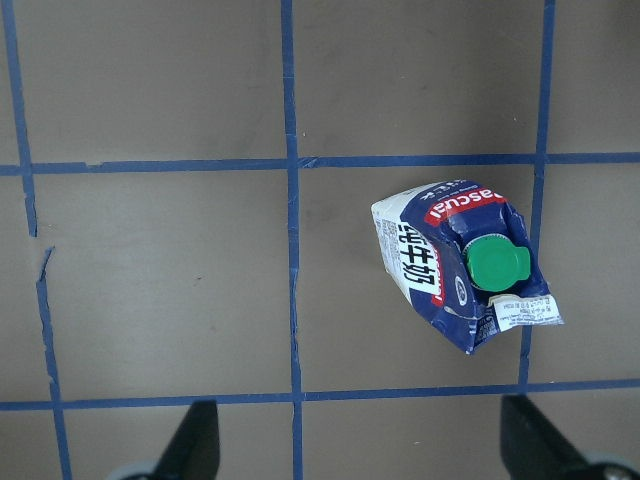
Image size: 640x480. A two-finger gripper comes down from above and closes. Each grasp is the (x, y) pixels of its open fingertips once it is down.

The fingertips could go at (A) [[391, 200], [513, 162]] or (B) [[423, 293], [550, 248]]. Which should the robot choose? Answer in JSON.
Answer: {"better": "B", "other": "slips"}

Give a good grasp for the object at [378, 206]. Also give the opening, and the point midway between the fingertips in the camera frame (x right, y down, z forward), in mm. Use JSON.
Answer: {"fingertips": [[422, 321], [551, 270]], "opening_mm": 84, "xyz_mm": [100, 34, 284]}

